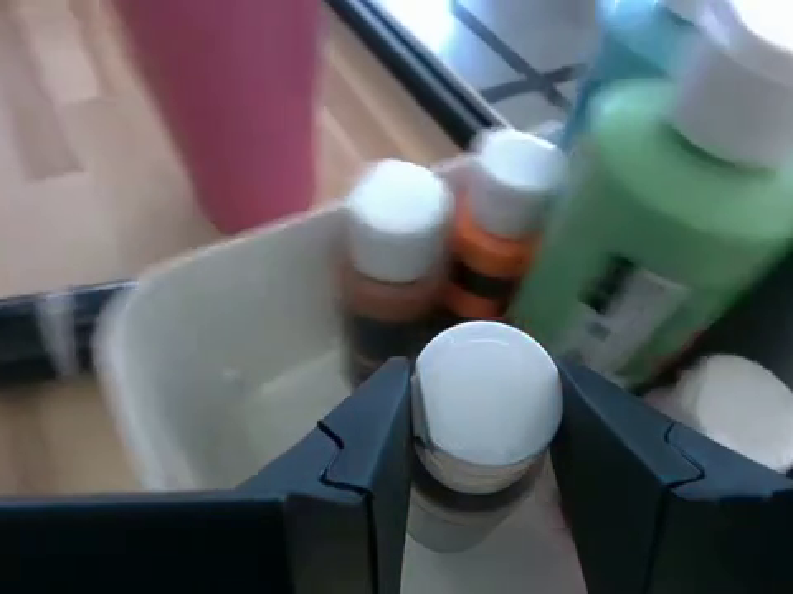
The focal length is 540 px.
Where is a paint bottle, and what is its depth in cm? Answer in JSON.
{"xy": [694, 203], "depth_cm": 10.2}
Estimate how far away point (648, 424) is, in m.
0.08
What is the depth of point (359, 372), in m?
0.20
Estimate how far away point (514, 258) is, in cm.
16.9
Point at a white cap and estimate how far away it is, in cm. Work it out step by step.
Location: (400, 200)
Edges: (398, 160), (398, 281)
Apparent size = 281 - 160 = 121 px
Physical size ≈ 3.3 cm
Distance from the camera = focal length × physical size / apparent size = 540 × 3.3 / 121 = 14.7 cm
